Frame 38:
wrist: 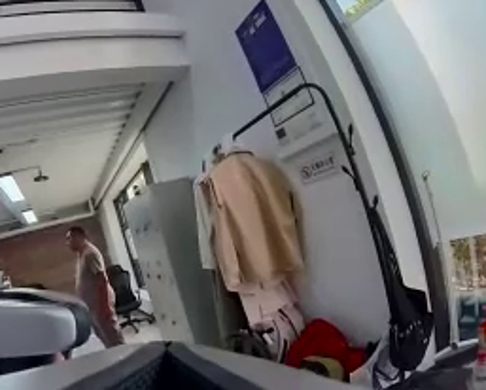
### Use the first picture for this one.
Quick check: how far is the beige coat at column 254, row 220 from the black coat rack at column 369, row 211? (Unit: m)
0.64 meters

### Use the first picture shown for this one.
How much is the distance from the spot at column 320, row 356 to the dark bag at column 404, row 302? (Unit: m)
0.61 meters

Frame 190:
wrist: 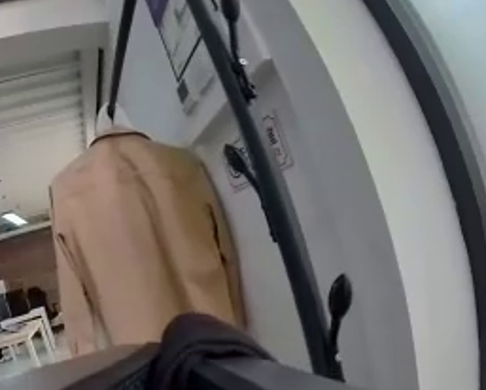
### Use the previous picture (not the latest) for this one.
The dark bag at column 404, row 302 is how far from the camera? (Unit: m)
1.07 meters

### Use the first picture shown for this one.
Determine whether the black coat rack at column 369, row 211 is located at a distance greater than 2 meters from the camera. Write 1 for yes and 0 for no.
0

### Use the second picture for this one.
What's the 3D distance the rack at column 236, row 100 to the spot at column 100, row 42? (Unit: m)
1.84 meters

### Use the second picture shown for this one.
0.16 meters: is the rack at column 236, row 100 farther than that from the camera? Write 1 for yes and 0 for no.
1

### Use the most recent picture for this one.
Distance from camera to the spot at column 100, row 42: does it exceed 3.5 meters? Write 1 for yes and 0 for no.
0

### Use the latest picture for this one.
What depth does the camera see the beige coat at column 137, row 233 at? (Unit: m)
0.80 meters

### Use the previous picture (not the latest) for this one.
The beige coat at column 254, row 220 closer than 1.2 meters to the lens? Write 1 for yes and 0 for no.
0

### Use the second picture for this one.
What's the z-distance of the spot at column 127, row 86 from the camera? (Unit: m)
1.34 meters

